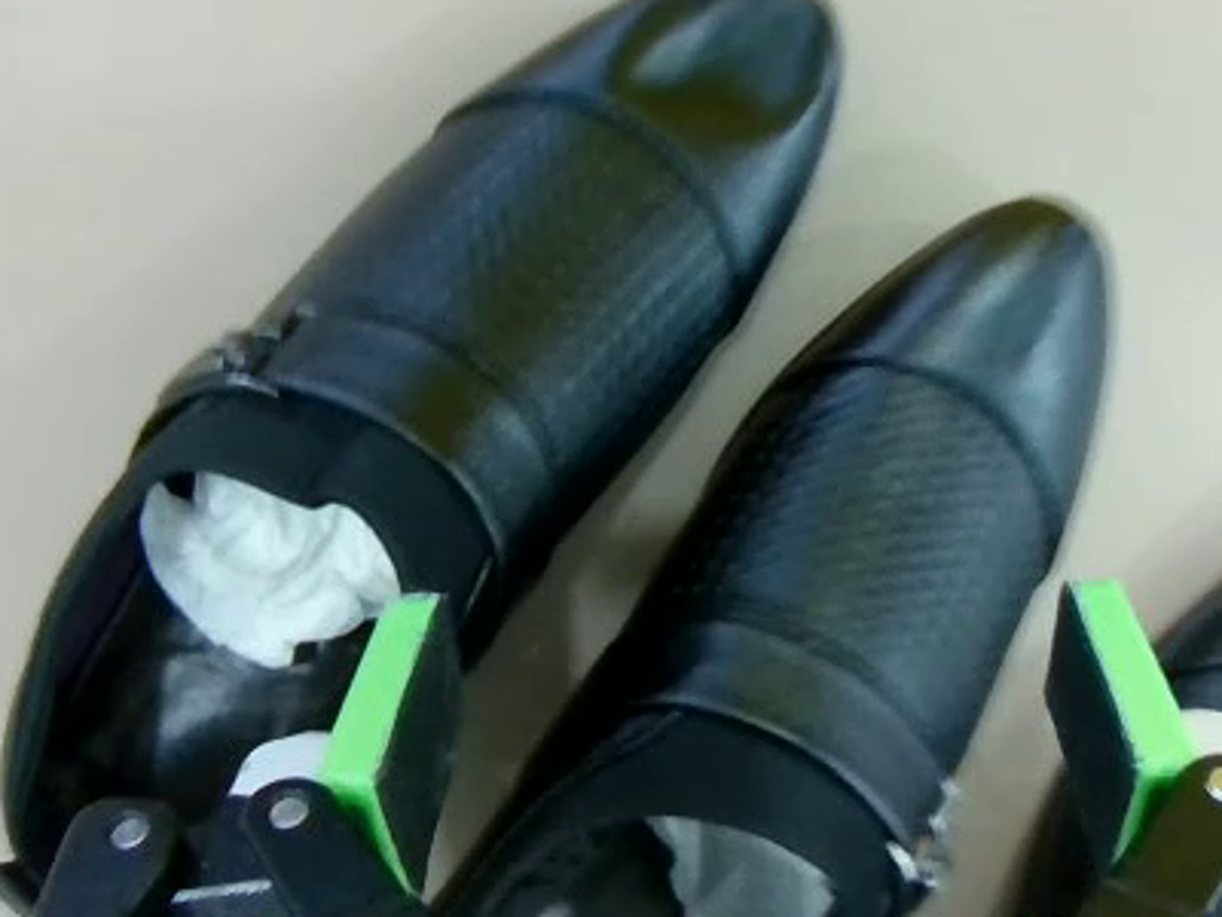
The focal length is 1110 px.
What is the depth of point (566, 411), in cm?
21.2
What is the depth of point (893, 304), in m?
0.26
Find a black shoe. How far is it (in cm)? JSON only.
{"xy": [783, 704], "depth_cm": 18.9}
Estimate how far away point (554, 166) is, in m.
0.23
